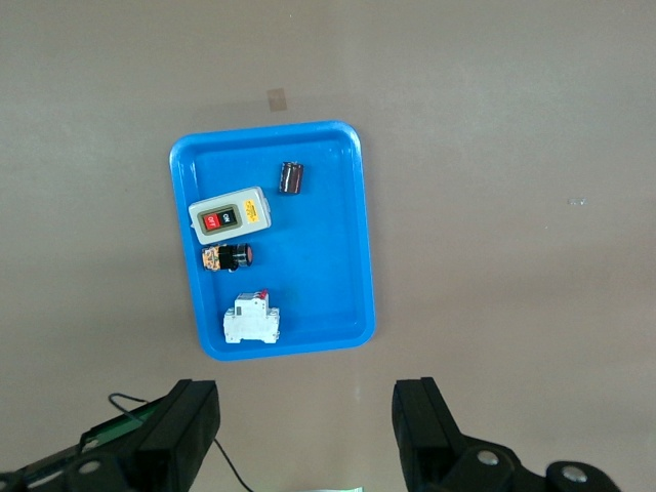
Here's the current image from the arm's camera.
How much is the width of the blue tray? about 26.2 cm
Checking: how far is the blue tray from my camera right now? about 60.3 cm
